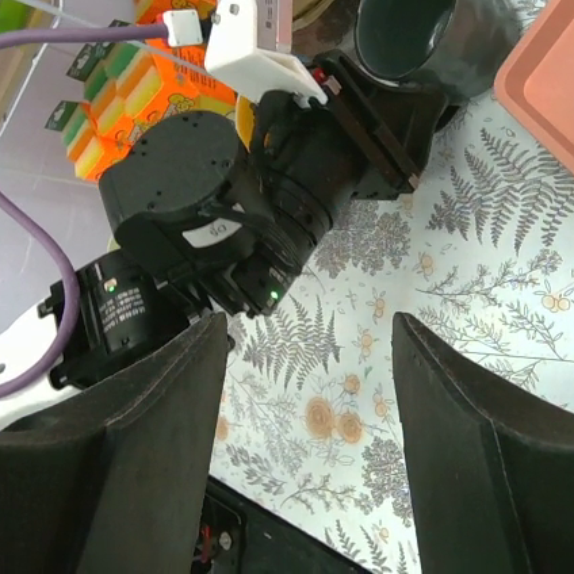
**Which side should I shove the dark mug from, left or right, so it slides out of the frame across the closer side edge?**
Left

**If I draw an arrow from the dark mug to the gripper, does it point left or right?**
Left

